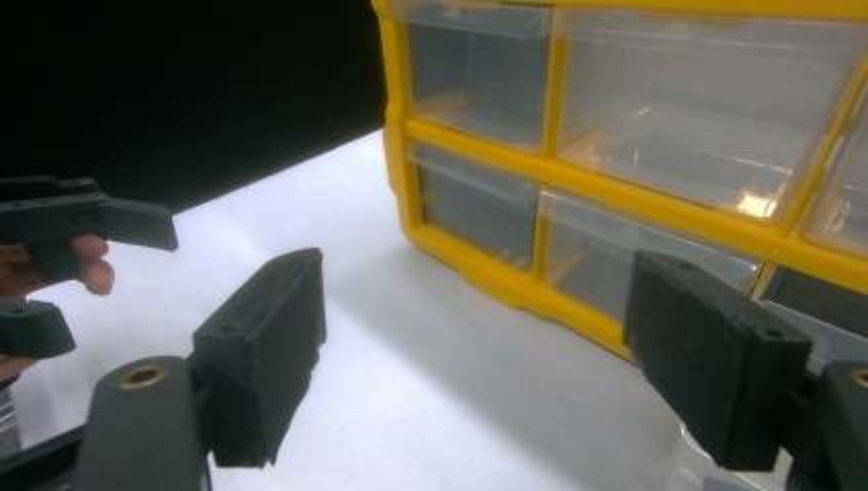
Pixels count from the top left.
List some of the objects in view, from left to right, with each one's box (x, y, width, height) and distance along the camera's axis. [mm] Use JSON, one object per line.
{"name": "yellow drawer organizer", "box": [373, 0, 495, 356], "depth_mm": 270}
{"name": "clear plastic drawer", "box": [393, 0, 158, 153], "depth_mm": 276}
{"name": "clear plastic drawer", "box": [409, 143, 129, 127], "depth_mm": 328}
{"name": "clear plastic drawer", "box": [540, 190, 222, 131], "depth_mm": 275}
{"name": "clear plastic drawer", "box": [557, 8, 309, 211], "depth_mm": 190}
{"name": "clear plastic drawer", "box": [760, 268, 108, 106], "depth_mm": 192}
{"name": "clear plastic drawer", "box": [807, 110, 61, 148], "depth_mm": 176}

